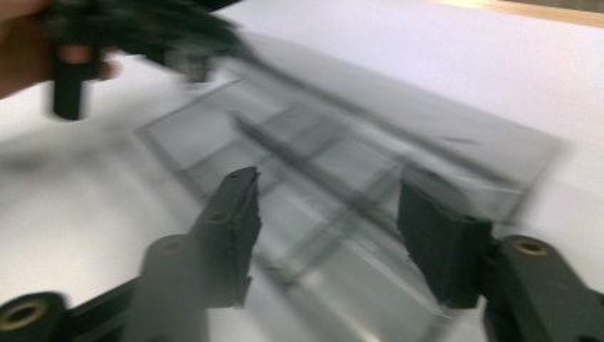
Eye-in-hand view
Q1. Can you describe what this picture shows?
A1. A blurry view past two dark gripper jaws shows a clear, divided plastic container on a white surface, with a hand and a dark device at the upper left.

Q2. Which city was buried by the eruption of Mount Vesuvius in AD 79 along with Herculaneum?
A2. Pompeii was buried along with Herculaneum.

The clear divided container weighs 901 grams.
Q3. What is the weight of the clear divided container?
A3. The clear divided container weighs 901 grams.

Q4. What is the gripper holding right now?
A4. Nothing that can be seen

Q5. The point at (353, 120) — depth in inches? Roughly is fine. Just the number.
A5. 9

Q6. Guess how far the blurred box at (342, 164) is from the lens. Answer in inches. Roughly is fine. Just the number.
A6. 8

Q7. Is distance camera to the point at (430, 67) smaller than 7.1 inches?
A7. No.

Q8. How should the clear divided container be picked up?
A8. Grip it gently by its edge and keep it level so that nothing inside spills.

